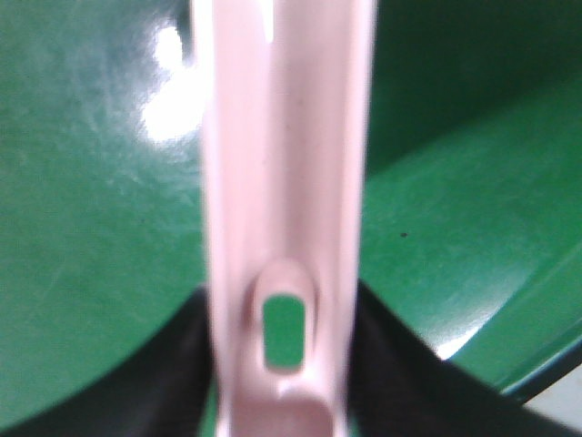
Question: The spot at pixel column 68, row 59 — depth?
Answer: Roughly 15.8 centimetres.

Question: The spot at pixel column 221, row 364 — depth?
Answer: Roughly 10.6 centimetres.

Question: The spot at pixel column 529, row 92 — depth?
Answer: Roughly 15.2 centimetres.

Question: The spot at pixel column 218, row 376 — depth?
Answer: Roughly 10.7 centimetres.

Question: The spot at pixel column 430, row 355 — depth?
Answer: Roughly 8.4 centimetres.

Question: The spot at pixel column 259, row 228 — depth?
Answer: Roughly 11.3 centimetres.

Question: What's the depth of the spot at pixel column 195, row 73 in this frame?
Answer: About 15.6 centimetres from the camera.

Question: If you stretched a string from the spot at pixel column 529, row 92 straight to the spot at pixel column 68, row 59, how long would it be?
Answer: roughly 15.9 centimetres

